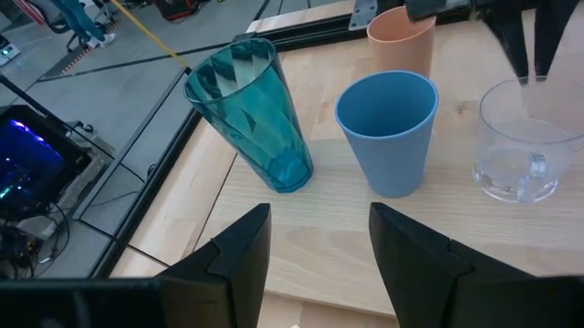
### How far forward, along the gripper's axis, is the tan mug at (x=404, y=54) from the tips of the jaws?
about 26.5 cm

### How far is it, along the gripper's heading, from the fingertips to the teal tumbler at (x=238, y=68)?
about 21.8 cm

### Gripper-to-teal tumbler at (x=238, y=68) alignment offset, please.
left 6.7 cm, then up 4.7 cm

